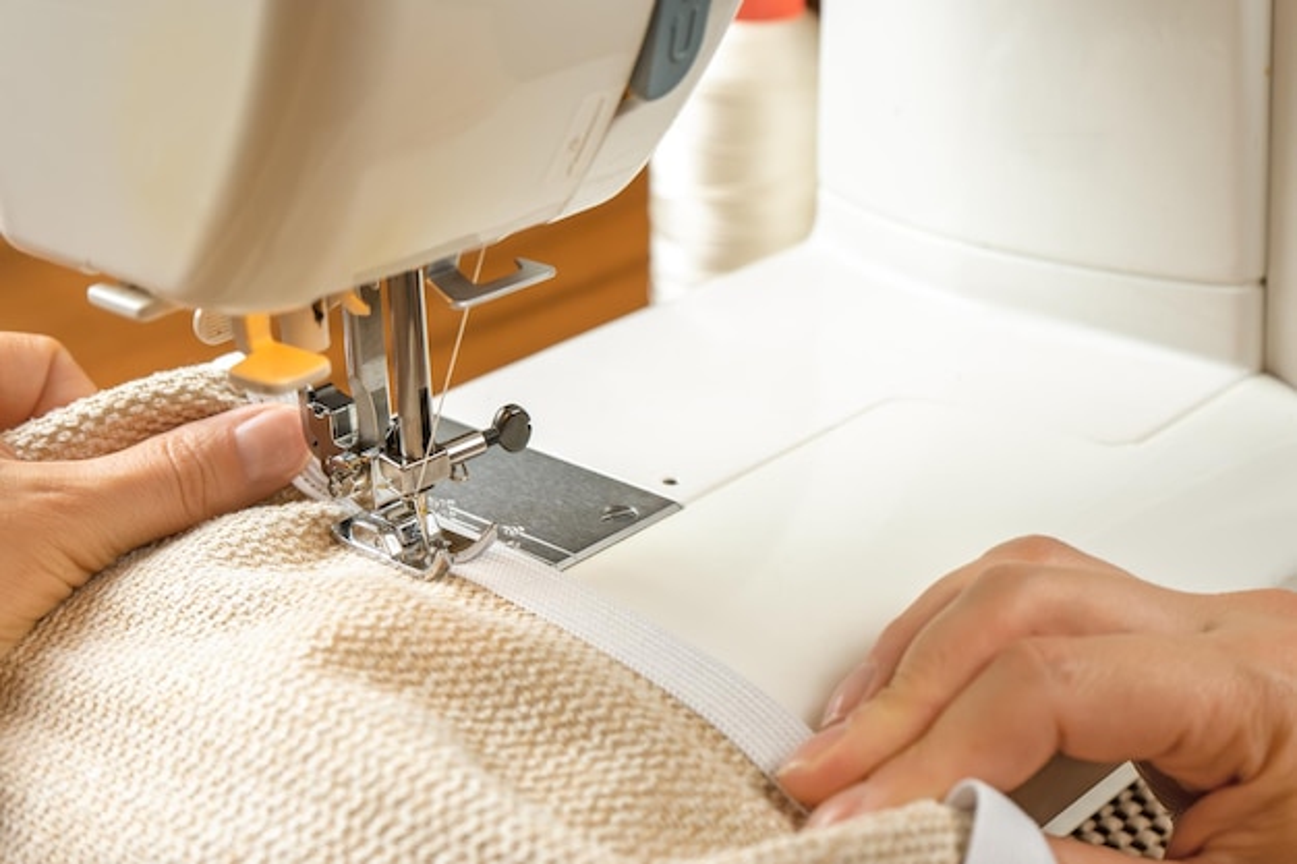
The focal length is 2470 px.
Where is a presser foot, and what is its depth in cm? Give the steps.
Position in the image: (413, 539)
Endpoints: (334, 527), (485, 550)
Size in pixels = √((485 − 334)² + (550 − 527)²) = 153 px
True size ≈ 3.0 cm
Distance from the camera = focal length × true size ÷ size in pixels = 2470 × 3.0 ÷ 153 = 48.4 cm
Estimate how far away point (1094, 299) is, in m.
0.619
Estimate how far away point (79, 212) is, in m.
0.430
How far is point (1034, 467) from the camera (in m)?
0.555
